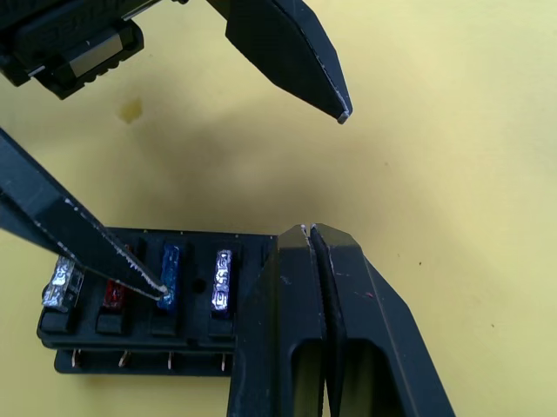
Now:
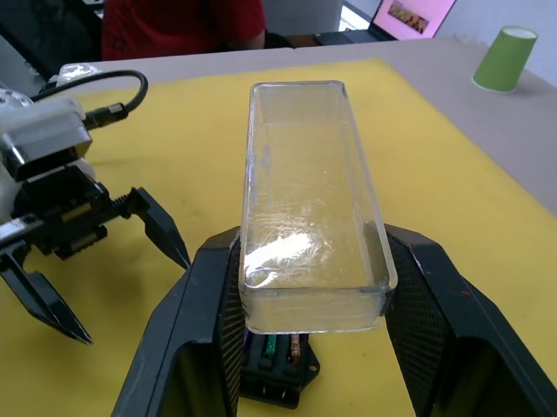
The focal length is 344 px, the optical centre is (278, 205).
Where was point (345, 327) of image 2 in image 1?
moved
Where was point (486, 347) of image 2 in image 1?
on the gripper
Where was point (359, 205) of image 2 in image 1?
moved
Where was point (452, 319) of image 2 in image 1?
on the gripper
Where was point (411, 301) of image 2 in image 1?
on the gripper
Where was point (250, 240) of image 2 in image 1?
moved
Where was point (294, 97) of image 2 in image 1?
out of view
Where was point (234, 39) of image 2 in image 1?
out of view
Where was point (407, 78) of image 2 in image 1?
out of view
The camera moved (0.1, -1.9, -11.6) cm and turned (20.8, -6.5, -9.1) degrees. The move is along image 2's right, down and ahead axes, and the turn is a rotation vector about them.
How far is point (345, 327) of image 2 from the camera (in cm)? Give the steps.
In image 1: it moved, so can't triangulate
Estimated depth ≈ 8.7 cm
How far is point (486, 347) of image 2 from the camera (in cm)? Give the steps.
In image 1: it moves with the camera, so can't triangulate
Estimated depth ≈ 5.7 cm
